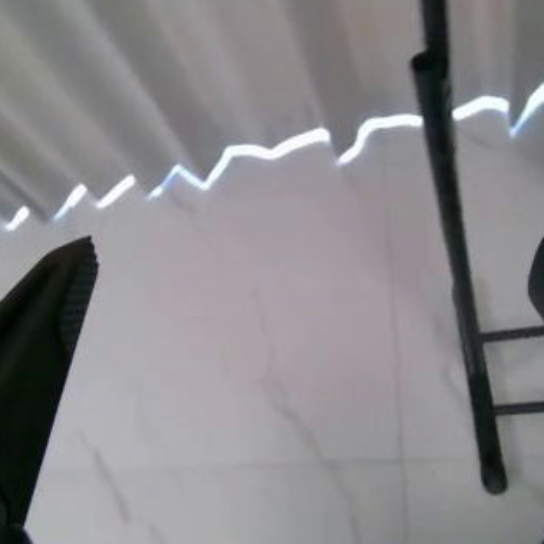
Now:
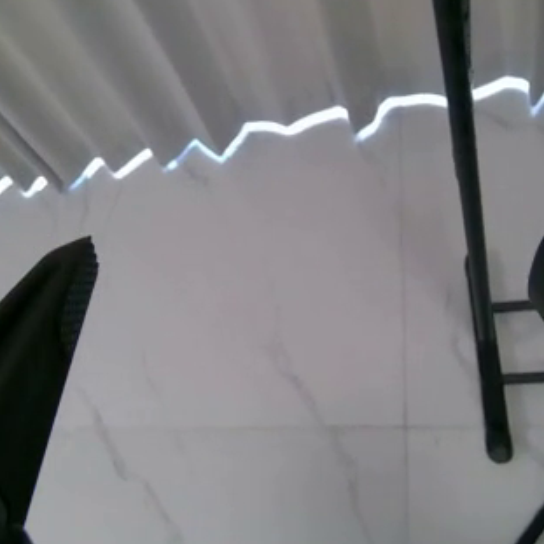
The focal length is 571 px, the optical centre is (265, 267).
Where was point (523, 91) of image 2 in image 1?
[502, 112]
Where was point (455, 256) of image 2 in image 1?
[442, 286]
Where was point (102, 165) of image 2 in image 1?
[85, 193]
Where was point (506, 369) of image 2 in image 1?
[497, 401]
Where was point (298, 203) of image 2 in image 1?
[284, 231]
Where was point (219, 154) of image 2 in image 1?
[202, 181]
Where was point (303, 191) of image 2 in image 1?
[289, 218]
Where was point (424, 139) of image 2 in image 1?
[406, 162]
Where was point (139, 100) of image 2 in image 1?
[118, 132]
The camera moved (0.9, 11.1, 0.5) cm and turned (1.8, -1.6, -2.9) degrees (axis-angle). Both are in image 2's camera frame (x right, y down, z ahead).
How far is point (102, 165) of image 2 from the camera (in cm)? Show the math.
Same point in image 1: (85, 193)
Lens distortion: small
Corrected for the turn = (85, 193) rotated by (-1.8, 1.6, 2.9) degrees = (106, 203)
Shift in y = 203 - 165 = 38 px
Pixels from centre = 203 - 267 = -64 px
Depth = (focal length * move down - pixels from centre * move ahead) / shift = (571 * 11.1 - (-64) * 0.5) / 38 = (6338.1 - (-32)) / 38 = 6370.1 / 38 = 167.6 cm
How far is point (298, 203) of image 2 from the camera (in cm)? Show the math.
Same point in image 1: (284, 231)
Lens distortion: small
Corrected for the turn = (284, 231) rotated by (-1.8, 1.6, 2.9) degrees = (301, 250)
Shift in y = 250 - 203 = 47 px
Pixels from centre = 250 - 267 = -17 px
Depth = (focal length * move down - pixels from centre * move ahead) / shift = (571 * 11.1 - (-17) * 0.5) / 47 = (6338.1 - (-8.5)) / 47 = 6346.6 / 47 = 135.0 cm
